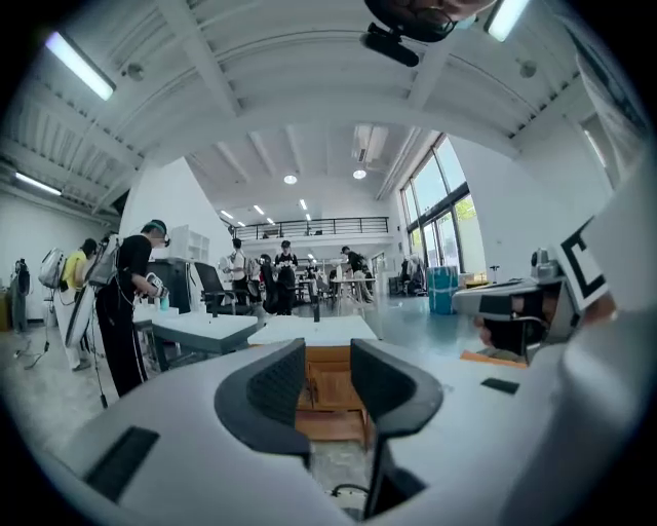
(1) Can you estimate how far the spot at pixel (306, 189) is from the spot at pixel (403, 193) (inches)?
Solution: About 168.1in.
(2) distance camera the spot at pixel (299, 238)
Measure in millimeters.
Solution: 6671mm or so.
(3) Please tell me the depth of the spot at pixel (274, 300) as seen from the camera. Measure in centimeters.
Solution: Approximately 209.0cm.
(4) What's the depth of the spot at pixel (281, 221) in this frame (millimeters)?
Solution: About 6858mm from the camera.
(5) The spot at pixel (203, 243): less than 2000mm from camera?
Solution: no
